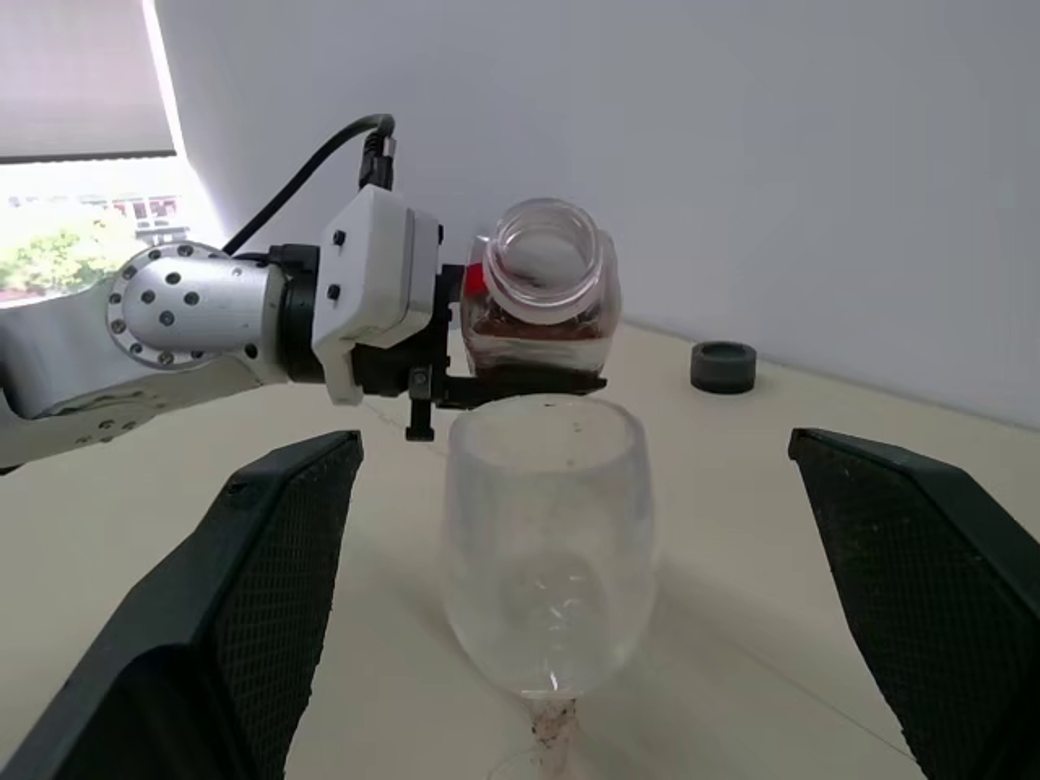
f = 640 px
| range to the drink (meters) | 0.223 |
| the drink width across (meters) | 0.055 |
